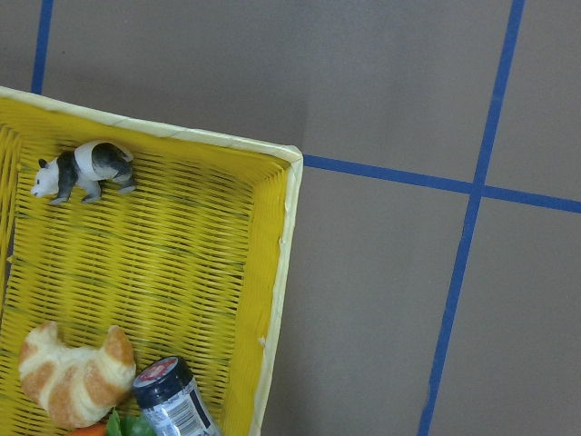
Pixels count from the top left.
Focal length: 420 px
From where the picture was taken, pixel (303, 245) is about 0.38 meters away.
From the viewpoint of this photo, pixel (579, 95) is 0.36 meters away.
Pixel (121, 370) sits 0.36 meters from the camera.
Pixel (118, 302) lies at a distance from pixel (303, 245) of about 0.18 meters.
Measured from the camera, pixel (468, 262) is 0.38 meters away.
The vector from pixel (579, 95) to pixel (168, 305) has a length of 0.41 meters.
